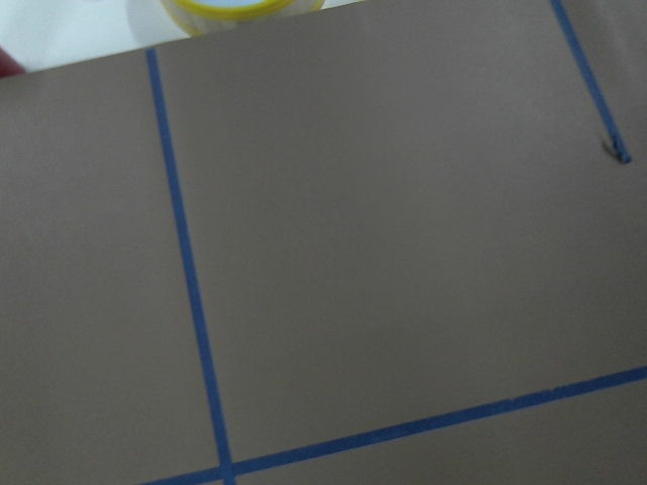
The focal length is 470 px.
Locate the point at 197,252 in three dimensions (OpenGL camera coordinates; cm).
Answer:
(-11.0, -0.7, -41.1)

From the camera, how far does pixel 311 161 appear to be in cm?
42.8

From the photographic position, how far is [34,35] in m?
0.517

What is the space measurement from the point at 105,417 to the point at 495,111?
43.1 centimetres

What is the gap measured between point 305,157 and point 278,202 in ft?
0.163

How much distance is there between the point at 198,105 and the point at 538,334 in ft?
1.196

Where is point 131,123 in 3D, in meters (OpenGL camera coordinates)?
(-0.180, 0.114, -0.441)

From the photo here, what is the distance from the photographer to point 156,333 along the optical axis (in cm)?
39.5

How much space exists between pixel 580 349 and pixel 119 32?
21.83 inches

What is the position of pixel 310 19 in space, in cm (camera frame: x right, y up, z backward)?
(-1.2, 22.2, -46.2)

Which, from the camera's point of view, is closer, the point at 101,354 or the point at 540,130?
the point at 101,354

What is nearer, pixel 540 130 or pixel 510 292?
pixel 510 292

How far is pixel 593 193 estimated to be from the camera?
414mm

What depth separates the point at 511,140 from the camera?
1.402 feet

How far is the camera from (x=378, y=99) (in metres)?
0.440

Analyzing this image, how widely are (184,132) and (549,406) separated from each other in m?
0.394

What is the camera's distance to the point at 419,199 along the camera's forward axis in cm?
41.7

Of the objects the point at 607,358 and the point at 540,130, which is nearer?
the point at 607,358

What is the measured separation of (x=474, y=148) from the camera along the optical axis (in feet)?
1.400

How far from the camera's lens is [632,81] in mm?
438

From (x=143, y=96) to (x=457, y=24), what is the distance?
0.311 metres
